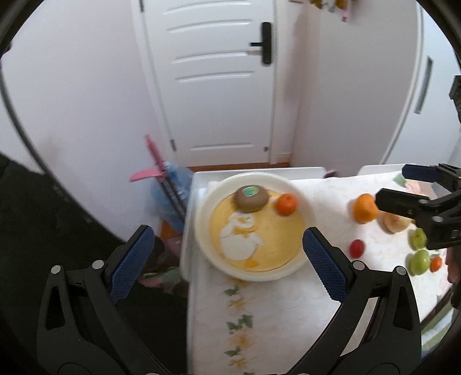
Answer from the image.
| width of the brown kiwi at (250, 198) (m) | 0.059 |
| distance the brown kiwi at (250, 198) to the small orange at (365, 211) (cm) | 22.0 |
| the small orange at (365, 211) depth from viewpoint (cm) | 25.1 |
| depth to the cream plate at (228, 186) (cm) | 32.6 |
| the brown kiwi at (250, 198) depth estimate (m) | 0.287 |
